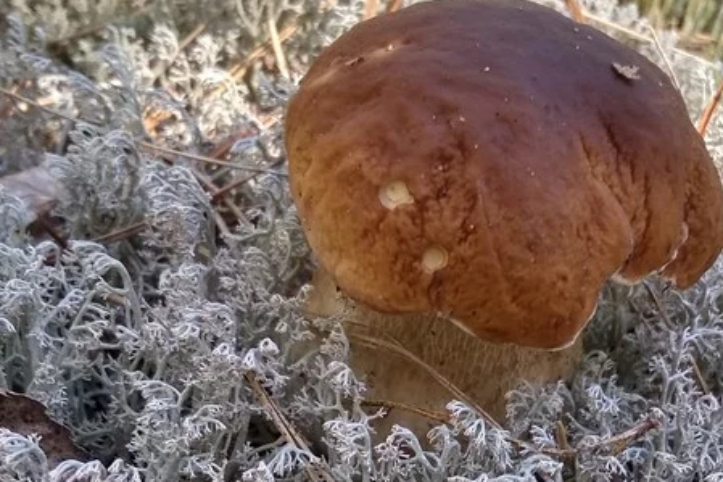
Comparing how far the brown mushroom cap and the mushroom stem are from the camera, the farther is the mushroom stem.
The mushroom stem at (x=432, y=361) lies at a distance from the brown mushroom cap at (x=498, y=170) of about four centimetres.
